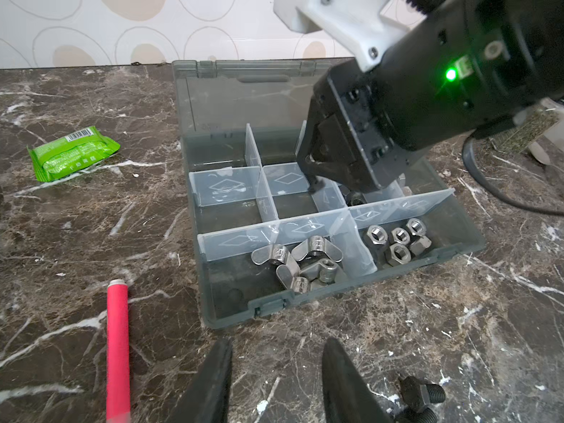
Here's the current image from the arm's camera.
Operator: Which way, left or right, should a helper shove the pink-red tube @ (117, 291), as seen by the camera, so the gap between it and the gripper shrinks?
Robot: Right
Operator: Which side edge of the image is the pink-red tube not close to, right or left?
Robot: Right
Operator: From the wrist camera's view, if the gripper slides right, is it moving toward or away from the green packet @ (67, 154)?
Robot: Away from
